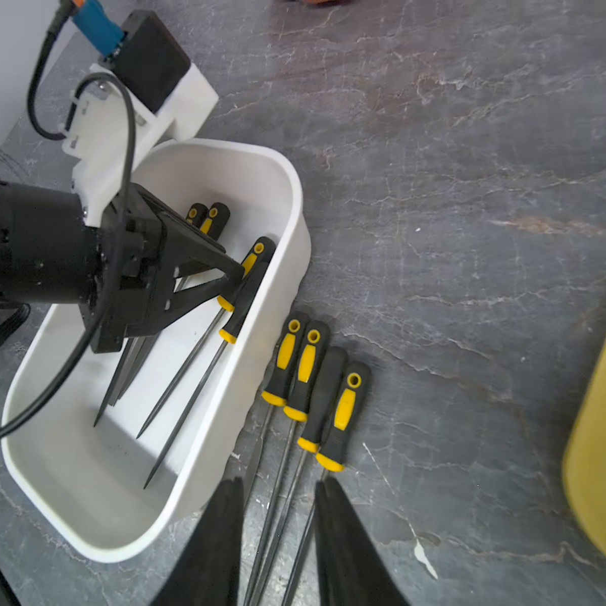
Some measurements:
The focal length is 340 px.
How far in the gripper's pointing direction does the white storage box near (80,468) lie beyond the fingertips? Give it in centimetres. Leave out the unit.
10.4
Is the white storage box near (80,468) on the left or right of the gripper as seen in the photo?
left
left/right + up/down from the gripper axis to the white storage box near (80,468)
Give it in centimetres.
left by 14.3, then down by 12.0
